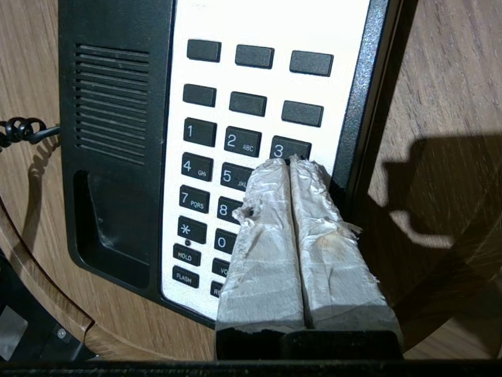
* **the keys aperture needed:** 1.0 centimeters
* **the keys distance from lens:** 13.8 centimeters
